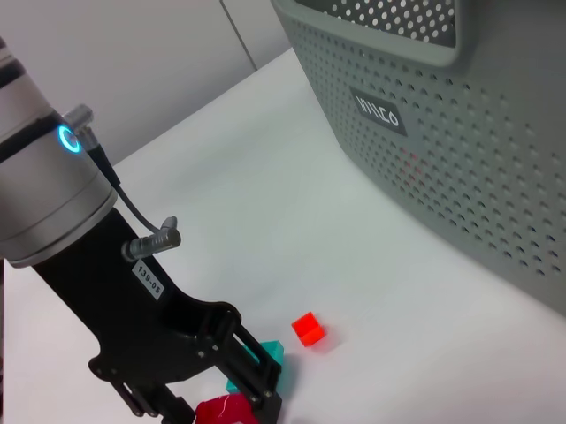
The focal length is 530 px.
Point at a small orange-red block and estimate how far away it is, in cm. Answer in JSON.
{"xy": [309, 331], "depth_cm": 33.1}
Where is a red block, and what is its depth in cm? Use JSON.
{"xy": [231, 408], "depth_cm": 31.7}
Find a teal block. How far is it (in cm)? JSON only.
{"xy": [274, 348], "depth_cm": 33.4}
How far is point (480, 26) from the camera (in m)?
0.182
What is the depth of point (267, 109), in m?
0.615
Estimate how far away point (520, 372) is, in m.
0.267
